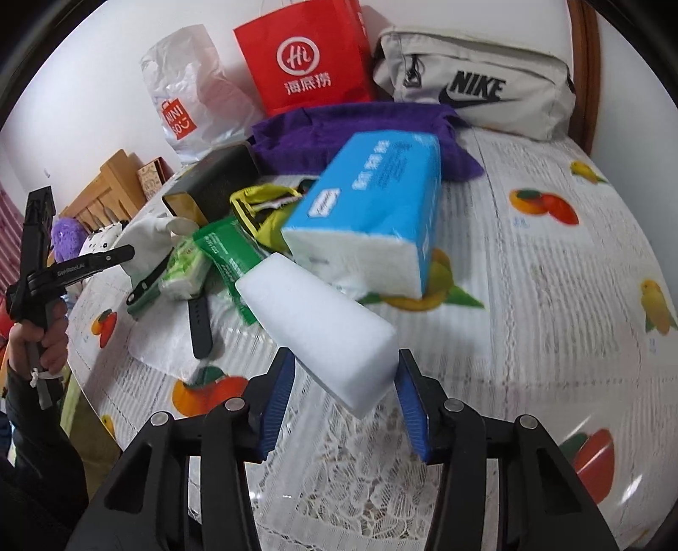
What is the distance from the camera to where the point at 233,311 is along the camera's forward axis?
201 mm

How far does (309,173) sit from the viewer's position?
1.020ft

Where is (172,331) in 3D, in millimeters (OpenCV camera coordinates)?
(-160, 41, 202)

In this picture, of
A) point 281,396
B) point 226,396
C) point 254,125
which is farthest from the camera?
point 254,125

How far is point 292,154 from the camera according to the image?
0.300m

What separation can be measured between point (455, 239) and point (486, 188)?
0.092 meters

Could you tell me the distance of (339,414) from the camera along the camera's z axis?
0.454 ft

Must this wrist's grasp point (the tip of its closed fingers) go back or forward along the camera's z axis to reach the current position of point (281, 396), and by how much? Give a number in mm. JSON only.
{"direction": "back", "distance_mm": 45}

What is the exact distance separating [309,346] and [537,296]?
162mm

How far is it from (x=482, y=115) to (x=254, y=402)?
1.538 feet

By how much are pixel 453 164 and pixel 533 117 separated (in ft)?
0.796

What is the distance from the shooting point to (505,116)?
29.3 cm

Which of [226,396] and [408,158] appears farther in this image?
[408,158]

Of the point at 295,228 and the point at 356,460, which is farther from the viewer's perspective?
the point at 295,228

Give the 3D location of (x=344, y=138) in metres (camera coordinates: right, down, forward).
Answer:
(0.001, -0.234, 0.363)

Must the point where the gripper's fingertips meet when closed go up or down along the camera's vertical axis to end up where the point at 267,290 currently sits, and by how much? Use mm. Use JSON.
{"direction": "up", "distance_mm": 35}

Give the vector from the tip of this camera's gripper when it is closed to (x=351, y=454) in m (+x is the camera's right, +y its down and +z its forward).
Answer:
(0.003, 0.054, -0.007)

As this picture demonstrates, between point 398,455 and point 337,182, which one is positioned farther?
point 337,182

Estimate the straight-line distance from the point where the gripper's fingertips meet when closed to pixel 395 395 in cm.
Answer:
3.9

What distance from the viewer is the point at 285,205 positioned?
0.215 m

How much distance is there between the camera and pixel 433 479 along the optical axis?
0.337 ft

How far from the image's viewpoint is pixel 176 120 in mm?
390

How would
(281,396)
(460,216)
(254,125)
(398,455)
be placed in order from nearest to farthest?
(281,396)
(398,455)
(460,216)
(254,125)

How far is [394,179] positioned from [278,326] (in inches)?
4.76

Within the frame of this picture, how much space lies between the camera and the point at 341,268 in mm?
174

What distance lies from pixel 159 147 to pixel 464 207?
99.8 centimetres

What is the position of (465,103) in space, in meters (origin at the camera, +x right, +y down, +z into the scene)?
(0.194, -0.295, 0.307)
